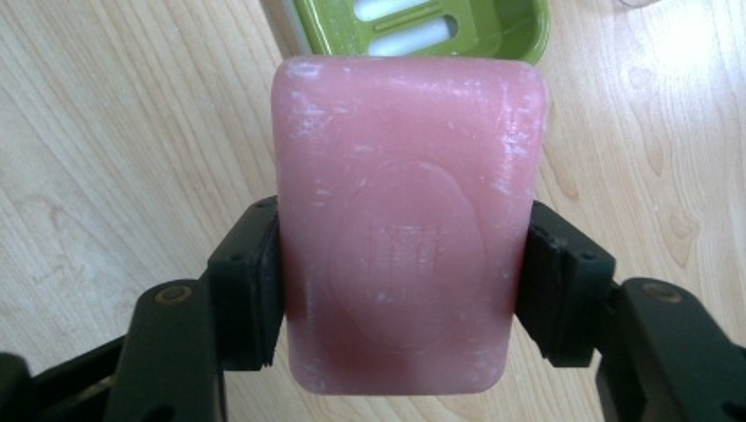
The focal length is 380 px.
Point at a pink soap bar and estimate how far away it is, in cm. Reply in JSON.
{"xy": [410, 134], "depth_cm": 6.1}
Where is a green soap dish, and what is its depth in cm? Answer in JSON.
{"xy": [481, 29], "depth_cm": 15.7}
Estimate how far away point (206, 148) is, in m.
0.16
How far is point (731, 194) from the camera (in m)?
0.22
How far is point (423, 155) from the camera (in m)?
0.06
